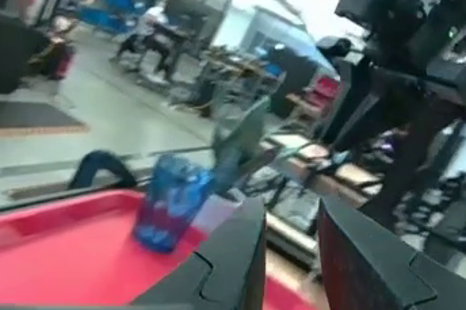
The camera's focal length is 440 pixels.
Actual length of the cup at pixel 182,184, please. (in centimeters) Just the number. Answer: 12.5
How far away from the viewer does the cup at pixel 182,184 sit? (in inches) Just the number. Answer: 22.3
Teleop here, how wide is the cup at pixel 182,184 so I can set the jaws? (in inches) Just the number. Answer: 2.7
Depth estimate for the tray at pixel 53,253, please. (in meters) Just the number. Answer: 0.474
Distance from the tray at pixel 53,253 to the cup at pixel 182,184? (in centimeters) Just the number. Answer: 16.9
